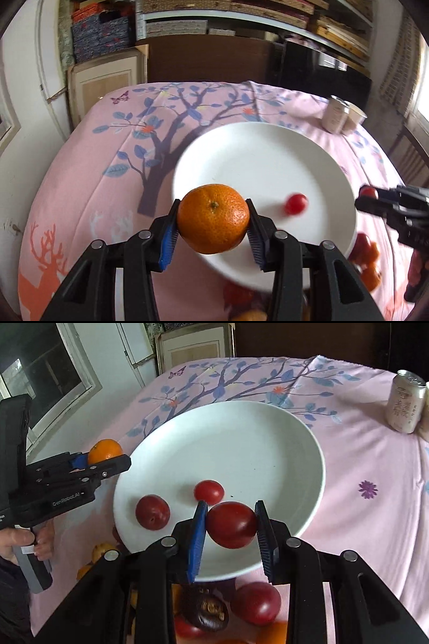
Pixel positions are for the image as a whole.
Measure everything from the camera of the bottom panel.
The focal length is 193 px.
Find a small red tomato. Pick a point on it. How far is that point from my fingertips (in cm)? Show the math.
Where the fingertips would meet: at (233, 510), depth ≈ 12.9 cm
Small red tomato: at (208, 492), depth ≈ 19.4 cm
Forward = object depth - fingertip depth = 19.4 - 12.9 = 6.5 cm
Right of the fingertips ≈ -2.4 cm
Down from the fingertips ≈ -0.1 cm
Total distance = √(forward² + right² + down²) = √(6.5² + (-2.4)² + (-0.1)²) = 6.9 cm
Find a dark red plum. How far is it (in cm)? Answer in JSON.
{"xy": [232, 524], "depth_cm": 10.3}
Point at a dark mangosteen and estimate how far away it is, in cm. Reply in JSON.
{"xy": [204, 610], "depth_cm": 11.3}
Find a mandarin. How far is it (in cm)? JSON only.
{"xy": [104, 449], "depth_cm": 17.7}
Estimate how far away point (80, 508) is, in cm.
25.3
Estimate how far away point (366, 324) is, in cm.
58.9
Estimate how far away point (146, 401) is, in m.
0.450
